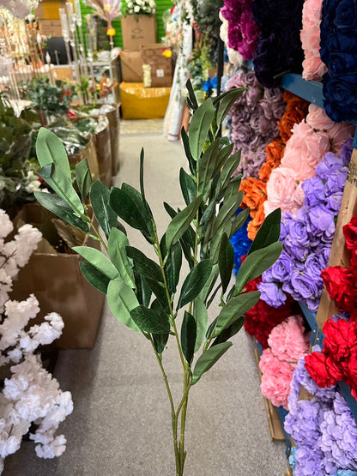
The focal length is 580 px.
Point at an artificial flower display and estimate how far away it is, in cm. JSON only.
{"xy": [308, 235], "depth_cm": 174.1}
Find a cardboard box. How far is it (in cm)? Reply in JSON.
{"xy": [60, 287], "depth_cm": 241.4}
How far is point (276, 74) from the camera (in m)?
1.978
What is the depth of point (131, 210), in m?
1.246
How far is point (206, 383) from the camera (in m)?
2.434
